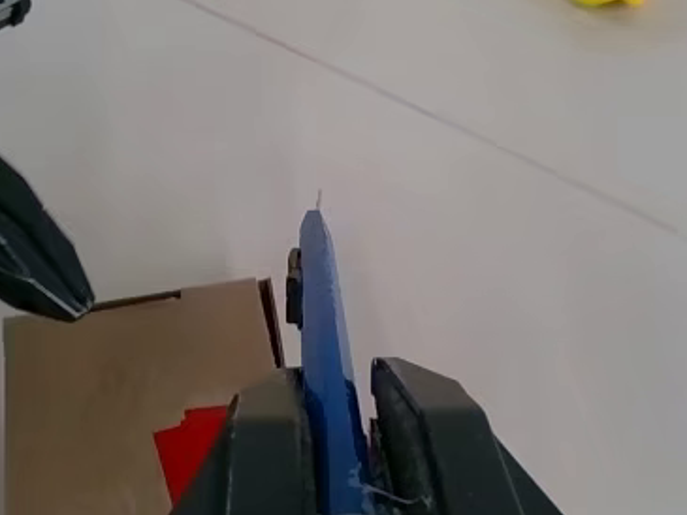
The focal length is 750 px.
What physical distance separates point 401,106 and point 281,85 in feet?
0.212

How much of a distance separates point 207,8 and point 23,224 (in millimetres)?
283

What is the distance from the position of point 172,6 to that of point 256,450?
1.351ft

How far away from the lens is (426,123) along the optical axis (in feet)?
1.272

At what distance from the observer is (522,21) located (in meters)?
0.434

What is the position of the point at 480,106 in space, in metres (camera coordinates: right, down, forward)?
(0.070, -0.077, 0.394)

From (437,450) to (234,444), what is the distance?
0.020 meters

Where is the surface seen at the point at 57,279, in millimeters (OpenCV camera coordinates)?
(-75, 6, 191)

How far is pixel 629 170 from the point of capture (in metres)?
0.370

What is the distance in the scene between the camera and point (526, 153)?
14.78 inches

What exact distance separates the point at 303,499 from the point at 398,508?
1.1 centimetres

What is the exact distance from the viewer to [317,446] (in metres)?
0.077

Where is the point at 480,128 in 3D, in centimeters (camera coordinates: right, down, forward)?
(6.8, -6.4, 38.5)

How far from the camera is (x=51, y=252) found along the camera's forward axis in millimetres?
190

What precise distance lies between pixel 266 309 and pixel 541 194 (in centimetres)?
17.4

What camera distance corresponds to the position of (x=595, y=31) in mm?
429

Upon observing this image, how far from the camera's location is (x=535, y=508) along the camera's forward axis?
66mm

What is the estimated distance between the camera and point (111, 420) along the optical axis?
213mm
